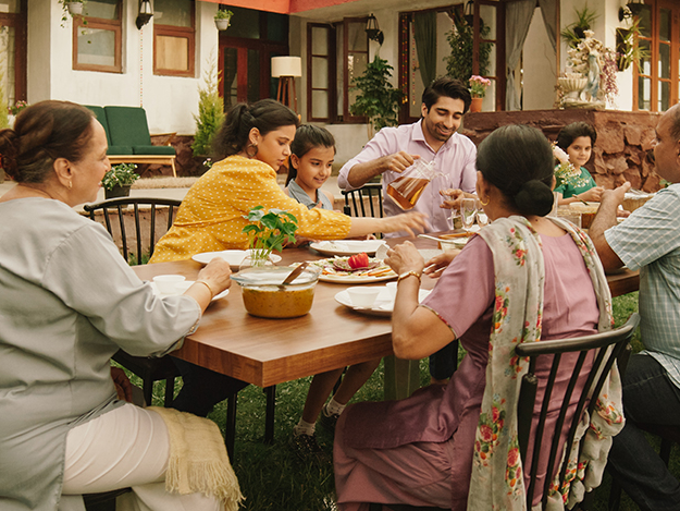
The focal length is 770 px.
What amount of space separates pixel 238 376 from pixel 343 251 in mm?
1195

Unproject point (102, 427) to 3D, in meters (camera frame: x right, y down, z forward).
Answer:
(-0.48, 0.35, 1.56)

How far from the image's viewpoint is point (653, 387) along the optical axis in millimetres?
2154

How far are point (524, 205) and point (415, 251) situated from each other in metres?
0.27

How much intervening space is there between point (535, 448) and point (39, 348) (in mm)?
986

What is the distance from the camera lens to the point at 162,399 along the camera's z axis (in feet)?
11.3

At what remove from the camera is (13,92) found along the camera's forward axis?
1028 cm

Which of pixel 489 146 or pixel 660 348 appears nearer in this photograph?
pixel 489 146

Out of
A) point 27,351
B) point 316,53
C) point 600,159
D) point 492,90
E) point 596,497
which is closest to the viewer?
point 27,351

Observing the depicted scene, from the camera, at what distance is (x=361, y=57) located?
12537mm

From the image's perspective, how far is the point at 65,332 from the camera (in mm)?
1500

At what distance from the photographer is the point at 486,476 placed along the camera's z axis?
1.53 m

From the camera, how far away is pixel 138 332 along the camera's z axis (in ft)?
4.93

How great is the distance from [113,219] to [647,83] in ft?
24.0

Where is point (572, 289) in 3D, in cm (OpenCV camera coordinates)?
(49, 7, 163)

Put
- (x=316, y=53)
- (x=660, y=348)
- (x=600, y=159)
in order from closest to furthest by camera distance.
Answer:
(x=660, y=348), (x=600, y=159), (x=316, y=53)

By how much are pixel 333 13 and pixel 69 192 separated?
11.1 metres

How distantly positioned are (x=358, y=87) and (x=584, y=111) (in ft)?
14.4

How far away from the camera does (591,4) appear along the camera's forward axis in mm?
9234

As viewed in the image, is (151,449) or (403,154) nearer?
(151,449)

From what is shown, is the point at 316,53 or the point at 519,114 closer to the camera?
the point at 519,114

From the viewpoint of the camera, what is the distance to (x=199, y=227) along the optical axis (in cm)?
273

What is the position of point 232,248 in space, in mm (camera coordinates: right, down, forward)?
(-382, -24, 2729)
